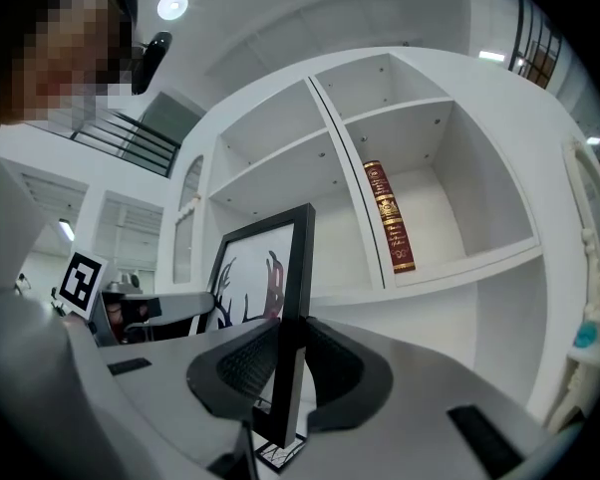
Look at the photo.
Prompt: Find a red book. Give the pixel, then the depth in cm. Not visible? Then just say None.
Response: x=388, y=218, 24.4 centimeters

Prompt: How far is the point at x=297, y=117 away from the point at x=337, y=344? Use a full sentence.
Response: distance from the point at x=297, y=117 to the point at x=337, y=344 is roughly 67.3 centimeters

